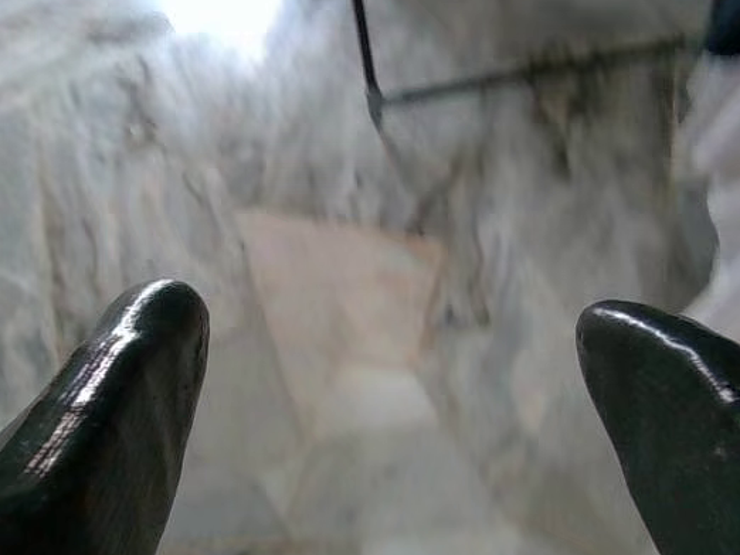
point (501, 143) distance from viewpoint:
919 mm.
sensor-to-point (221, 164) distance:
965 mm.
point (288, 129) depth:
985 mm.
